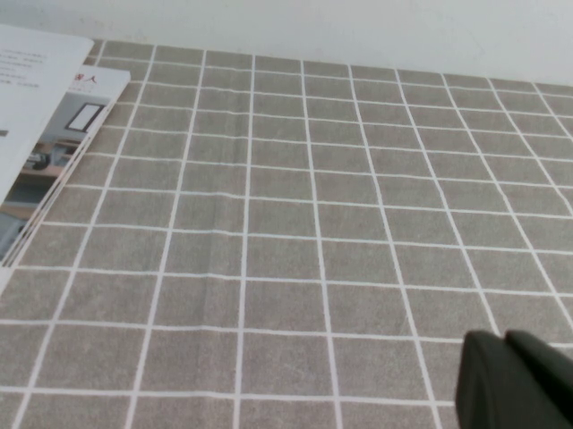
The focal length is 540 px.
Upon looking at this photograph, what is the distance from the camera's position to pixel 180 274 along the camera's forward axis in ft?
1.045

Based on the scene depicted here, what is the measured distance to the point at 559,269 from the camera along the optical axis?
0.363m

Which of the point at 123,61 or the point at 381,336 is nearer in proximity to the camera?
the point at 381,336

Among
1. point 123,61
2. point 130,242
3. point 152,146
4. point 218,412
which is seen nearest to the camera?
point 218,412

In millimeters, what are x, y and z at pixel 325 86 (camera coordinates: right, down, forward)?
(39, -134, 521)

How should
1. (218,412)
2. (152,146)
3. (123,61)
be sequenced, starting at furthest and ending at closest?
(123,61)
(152,146)
(218,412)

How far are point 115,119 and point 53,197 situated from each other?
111 mm

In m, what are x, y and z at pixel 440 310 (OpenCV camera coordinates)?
(0.092, 0.050, 0.323)

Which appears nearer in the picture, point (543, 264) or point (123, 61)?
point (543, 264)

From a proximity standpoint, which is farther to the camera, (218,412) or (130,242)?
(130,242)

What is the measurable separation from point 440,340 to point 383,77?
0.326m

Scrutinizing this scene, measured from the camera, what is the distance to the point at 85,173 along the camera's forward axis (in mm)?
379

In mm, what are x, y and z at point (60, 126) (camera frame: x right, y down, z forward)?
(-164, -73, 401)

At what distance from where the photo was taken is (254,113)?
1.535 ft

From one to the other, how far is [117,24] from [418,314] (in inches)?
16.17

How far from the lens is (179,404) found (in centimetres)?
25.8

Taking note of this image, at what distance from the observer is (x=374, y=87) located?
532 mm

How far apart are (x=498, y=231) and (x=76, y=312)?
28.2 cm

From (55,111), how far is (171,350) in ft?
0.770

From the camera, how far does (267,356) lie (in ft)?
0.930

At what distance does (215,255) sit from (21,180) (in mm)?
134

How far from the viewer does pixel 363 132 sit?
465 mm

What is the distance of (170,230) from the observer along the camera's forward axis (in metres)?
0.346
